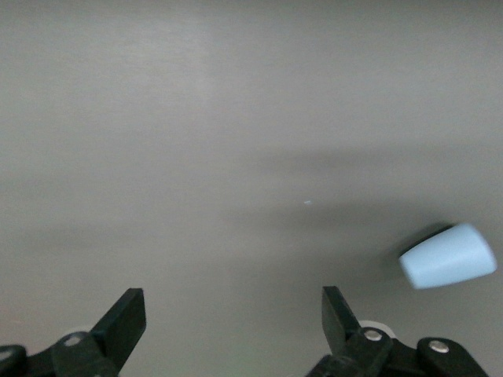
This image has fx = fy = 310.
Prompt: Give me the depth of the light-blue cup.
Response: 17.7 in

Prompt: Need the light-blue cup's length.
Response: 4.8 in

